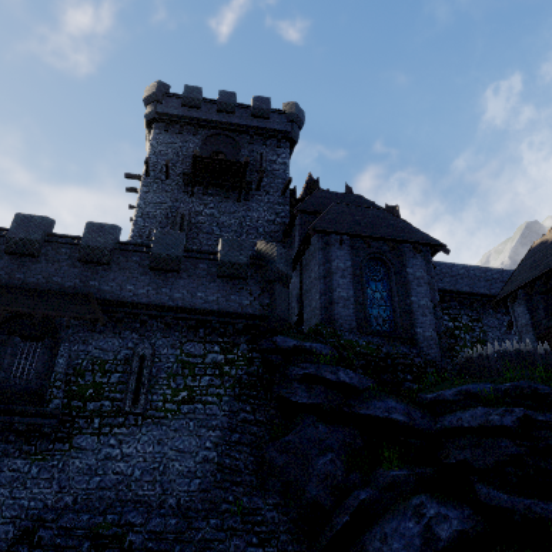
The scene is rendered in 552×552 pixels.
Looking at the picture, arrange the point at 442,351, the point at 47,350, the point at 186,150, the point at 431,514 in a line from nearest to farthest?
the point at 431,514
the point at 47,350
the point at 442,351
the point at 186,150

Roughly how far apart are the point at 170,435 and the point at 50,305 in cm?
682

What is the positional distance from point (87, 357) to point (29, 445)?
3.47 m

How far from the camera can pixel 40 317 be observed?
17.4 meters

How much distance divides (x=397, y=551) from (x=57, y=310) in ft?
46.2

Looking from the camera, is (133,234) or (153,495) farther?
(133,234)

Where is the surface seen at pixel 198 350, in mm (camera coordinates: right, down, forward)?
(-3268, 2943, 19418)

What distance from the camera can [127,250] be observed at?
1996 cm

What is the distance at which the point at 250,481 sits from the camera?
1774 centimetres

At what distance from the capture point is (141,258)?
65.7 feet

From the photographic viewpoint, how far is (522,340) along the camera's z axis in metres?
25.6

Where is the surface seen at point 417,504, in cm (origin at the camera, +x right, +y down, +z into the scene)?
(421, 675, 1515)

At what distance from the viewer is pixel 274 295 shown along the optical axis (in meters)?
20.5

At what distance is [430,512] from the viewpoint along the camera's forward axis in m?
14.8

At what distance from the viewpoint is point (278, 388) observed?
18943 millimetres

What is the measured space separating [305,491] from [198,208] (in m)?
17.4

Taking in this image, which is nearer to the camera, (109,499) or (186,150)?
(109,499)

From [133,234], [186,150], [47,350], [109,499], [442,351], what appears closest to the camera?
[109,499]

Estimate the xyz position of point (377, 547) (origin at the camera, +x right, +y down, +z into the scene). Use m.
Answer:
(3.02, 8.11, 15.40)

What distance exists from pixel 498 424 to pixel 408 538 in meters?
4.37

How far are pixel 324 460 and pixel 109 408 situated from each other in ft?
26.8

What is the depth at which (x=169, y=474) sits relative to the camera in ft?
57.3
